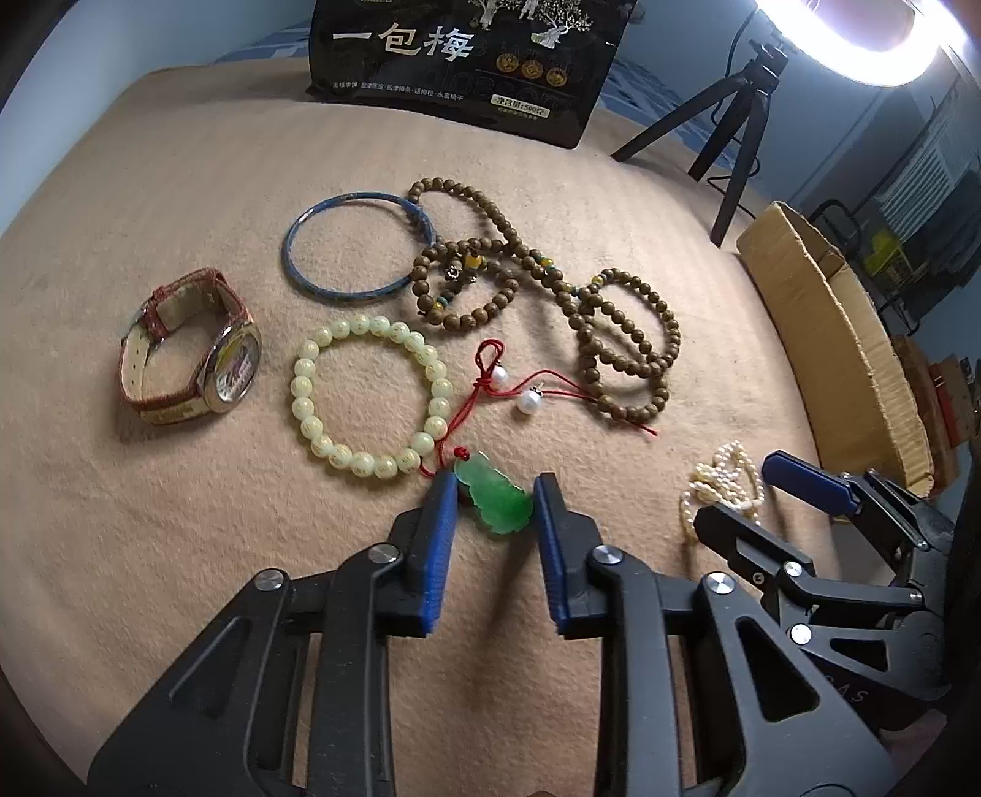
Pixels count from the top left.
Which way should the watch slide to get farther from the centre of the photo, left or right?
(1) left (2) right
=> (1) left
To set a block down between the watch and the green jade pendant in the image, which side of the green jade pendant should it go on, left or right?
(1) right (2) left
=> (2) left
